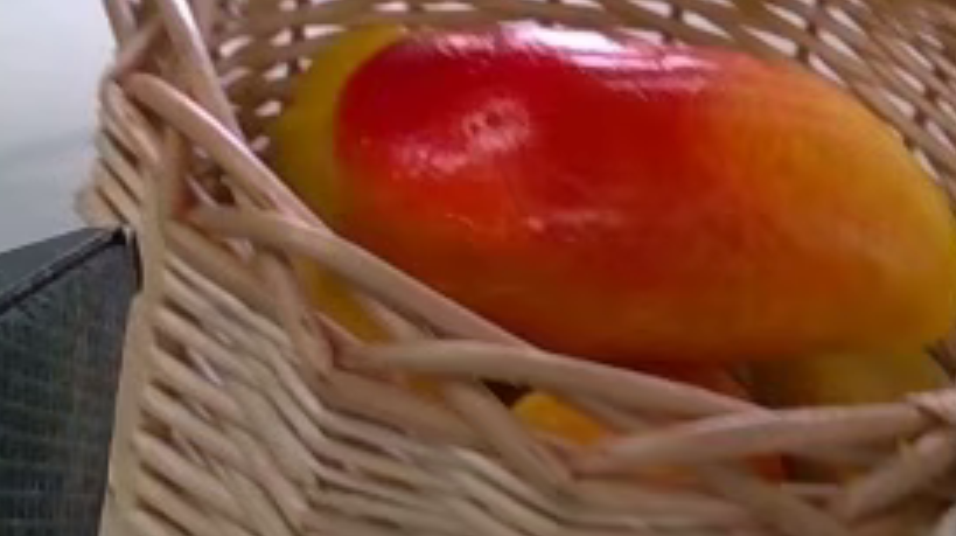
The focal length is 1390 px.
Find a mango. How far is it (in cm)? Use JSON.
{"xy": [635, 204], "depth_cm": 25.3}
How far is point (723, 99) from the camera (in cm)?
26.3
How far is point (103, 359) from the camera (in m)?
0.094
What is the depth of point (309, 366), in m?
0.179
